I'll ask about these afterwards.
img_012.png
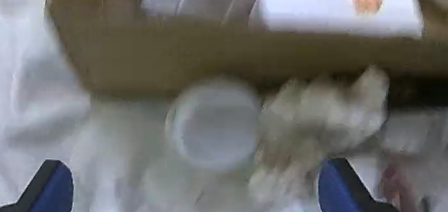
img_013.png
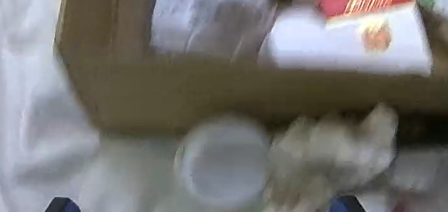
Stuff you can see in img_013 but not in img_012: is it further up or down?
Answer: Up.
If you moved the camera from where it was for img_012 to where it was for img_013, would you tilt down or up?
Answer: Up.
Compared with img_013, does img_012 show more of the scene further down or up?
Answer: Down.
